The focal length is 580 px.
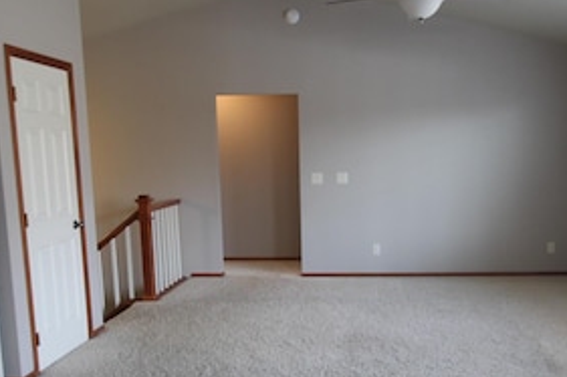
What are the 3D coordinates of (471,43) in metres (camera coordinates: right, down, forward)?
(2.07, -1.57, 6.39)

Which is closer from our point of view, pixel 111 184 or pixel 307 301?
pixel 307 301

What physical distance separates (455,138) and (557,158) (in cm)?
117

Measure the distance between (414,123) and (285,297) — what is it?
7.96ft

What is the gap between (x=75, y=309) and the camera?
4466mm

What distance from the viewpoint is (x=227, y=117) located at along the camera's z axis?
7870mm

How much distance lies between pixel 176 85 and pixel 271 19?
1.28 metres

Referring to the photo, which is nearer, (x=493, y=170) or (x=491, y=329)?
(x=491, y=329)

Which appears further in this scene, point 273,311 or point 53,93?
point 273,311

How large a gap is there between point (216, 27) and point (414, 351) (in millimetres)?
4304

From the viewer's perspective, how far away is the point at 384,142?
6558 mm

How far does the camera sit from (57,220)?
14.1ft

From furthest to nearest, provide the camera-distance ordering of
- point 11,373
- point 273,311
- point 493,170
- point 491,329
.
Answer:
point 493,170
point 273,311
point 491,329
point 11,373

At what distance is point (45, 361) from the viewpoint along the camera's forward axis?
4025mm

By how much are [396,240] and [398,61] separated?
6.54ft

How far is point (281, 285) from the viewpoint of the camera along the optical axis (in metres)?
6.31

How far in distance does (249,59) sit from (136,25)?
4.21 feet

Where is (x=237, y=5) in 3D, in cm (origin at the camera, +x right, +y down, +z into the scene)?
(-46, -197, 673)

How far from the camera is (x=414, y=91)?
256 inches

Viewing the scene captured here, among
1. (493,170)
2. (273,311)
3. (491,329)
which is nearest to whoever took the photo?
(491,329)

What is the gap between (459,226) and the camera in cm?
650

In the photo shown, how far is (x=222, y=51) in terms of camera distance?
22.1 ft

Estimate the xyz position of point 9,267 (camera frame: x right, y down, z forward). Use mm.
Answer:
(-1653, 498, 3740)
